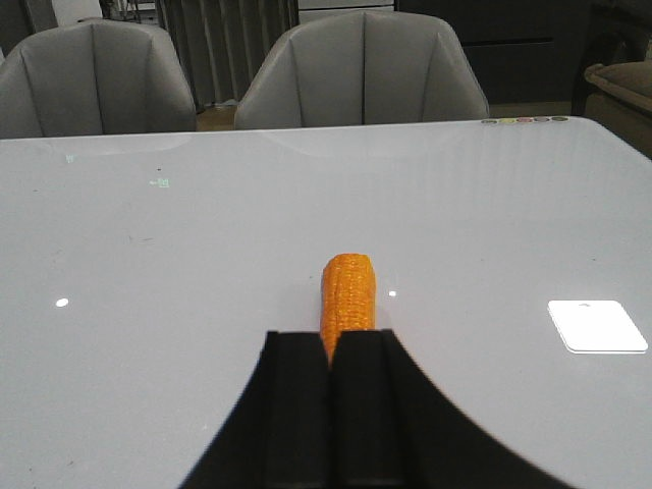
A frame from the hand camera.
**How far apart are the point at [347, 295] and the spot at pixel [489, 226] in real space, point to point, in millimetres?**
roughly 235 mm

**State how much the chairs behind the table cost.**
Can't tell from the photo

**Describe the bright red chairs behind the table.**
The chairs behind the table are grey, not bright red.

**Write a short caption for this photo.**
Gripper reaching toward an orange object

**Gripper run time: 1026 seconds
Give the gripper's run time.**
1026 seconds

